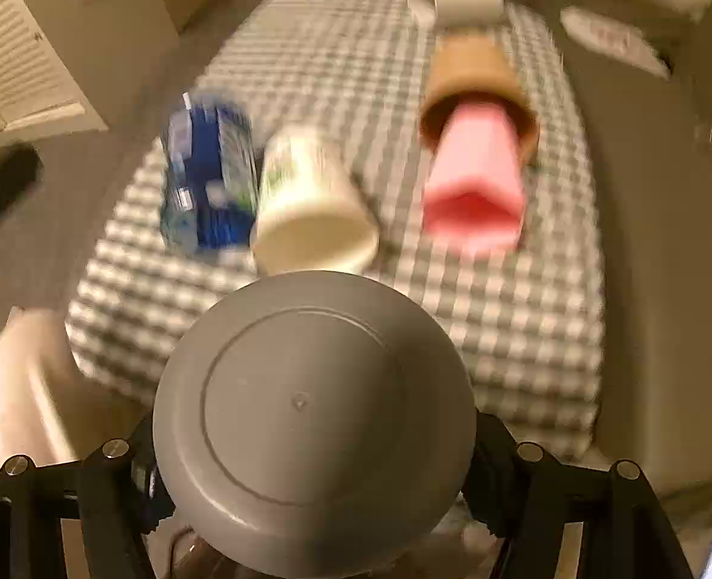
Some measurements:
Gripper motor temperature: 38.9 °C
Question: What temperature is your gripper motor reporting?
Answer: 38.9 °C

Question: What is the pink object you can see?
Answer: It is a pink cup lying on its side.

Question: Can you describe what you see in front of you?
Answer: I see a table or board covered in a checked pattern, with several containers lying on it. My gripper is holding a round grey object up close to the camera, and the background is somewhat blurry.

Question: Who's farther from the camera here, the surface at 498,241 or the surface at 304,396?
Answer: The surface at 498,241

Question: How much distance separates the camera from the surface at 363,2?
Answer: About 38.5 centimeters

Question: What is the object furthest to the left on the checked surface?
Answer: It is a blue plastic bottle or can lying on its side.

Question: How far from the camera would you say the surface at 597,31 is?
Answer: About 68.3 centimeters

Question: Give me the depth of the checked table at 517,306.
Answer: About 22.7 centimeters

